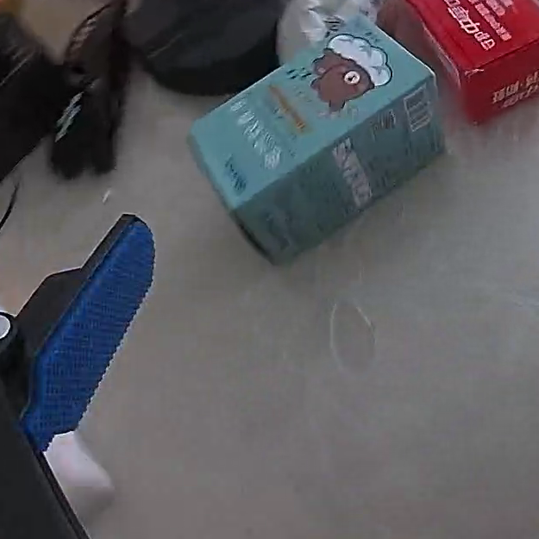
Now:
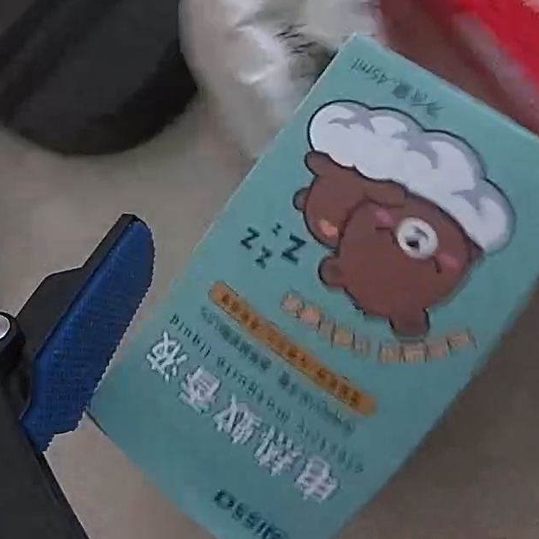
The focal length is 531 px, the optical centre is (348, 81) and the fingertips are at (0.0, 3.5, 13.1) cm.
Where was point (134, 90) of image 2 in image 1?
[242, 53]
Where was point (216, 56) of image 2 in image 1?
[294, 22]
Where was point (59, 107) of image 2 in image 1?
[196, 59]
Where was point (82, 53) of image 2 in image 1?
[215, 36]
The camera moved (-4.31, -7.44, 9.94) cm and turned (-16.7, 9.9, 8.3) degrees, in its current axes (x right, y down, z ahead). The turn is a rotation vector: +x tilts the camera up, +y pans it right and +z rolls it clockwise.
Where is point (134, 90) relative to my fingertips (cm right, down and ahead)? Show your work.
In image 1: (242, 53)
Lens distortion: noticeable, but triangulation still works here
Corrected for the turn = (242, 53) rotated by (16.7, -9.9, -8.3) degrees = (117, -90)
Shift in y = -90 - 90 = -180 px
Pixels from centre = -90 - 81 = -171 px
Depth = (focal length * move down - pixels from centre * move ahead) / shift = (531 * (-7.44) - (-171) * 9.94) / (-180) = (-3950.64 - (-1699.74)) / (-180) = -2250.9 / (-180) = 12.5 cm
Right of the camera ~ -5.3 cm
Down from the camera ~ 0.2 cm
From the fingertips = (right, down, depth) - fingertips = (-5.3, 0.2, 12.5) - (0.0, 3.5, 13.1) = (-5.3, -3.3, -0.6) cm
Between the fingers? no
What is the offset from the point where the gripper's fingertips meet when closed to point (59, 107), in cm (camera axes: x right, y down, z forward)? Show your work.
In image 1: (196, 59)
Lens distortion: noticeable, but triangulation still works here
Corrected for the turn = (196, 59) rotated by (16.7, -9.9, -8.3) degrees = (65, -77)
Shift in y = -77 - 107 = -184 px
Pixels from centre = -77 - 81 = -158 px
Depth = (focal length * move down - pixels from centre * move ahead) / shift = (531 * (-7.44) - (-158) * 9.94) / (-184) = (-3950.64 - (-1570.52)) / (-184) = -2380.12 / (-184) = 12.9 cm
Right of the camera ~ -7.9 cm
Down from the camera ~ 0.7 cm
From the fingertips = (right, down, depth) - fingertips = (-7.9, 0.7, 12.9) - (0.0, 3.5, 13.1) = (-7.9, -2.8, -0.2) cm
Between the fingers? no
